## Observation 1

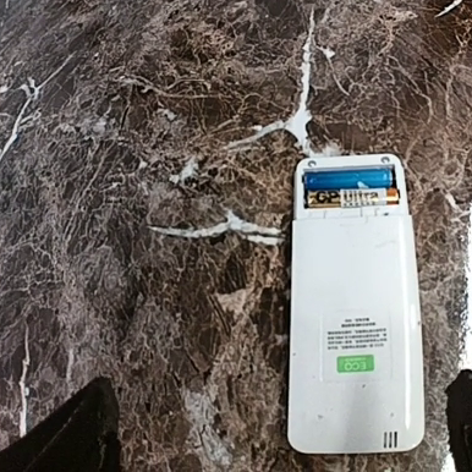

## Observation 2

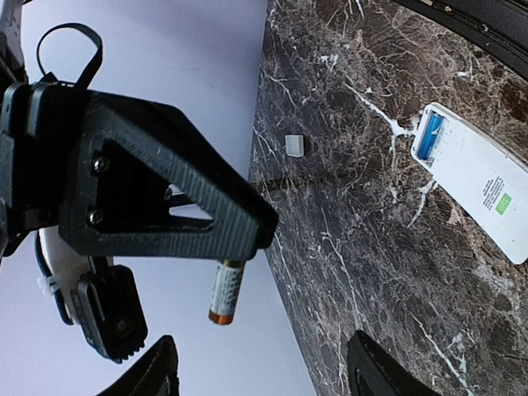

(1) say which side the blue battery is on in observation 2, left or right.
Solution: Right
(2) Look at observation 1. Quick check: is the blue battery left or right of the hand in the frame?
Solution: Right
